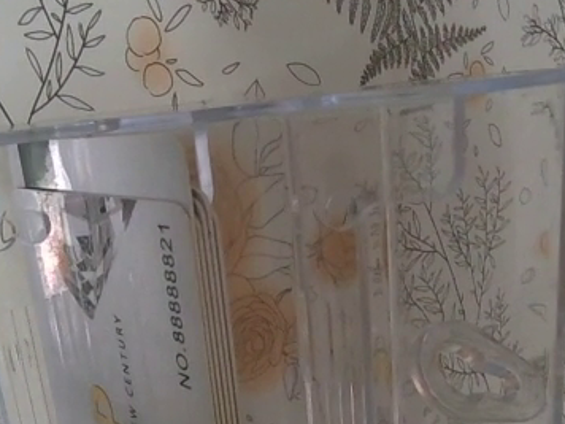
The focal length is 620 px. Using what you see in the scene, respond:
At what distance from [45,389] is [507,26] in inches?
7.78

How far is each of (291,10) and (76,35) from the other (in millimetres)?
62

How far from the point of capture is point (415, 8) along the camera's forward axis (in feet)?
0.679

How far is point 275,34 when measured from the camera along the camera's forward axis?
0.579 feet

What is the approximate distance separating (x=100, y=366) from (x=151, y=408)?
0.048 feet

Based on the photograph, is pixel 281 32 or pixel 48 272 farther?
pixel 281 32

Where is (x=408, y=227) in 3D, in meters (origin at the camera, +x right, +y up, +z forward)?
(0.043, -0.006, 0.218)

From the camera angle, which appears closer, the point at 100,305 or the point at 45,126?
the point at 100,305

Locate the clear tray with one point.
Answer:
(472, 208)

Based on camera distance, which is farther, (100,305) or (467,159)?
(467,159)

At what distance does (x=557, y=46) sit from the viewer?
0.833ft

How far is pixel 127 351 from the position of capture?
0.326 feet

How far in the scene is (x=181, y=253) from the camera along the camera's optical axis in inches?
3.37

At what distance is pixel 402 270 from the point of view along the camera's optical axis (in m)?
0.218

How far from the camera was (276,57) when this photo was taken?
7.00 inches

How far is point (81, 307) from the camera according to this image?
0.350ft

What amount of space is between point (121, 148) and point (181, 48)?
0.242 ft

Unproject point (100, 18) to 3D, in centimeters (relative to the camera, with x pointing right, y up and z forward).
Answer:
(-4.3, 4.5, 14.7)
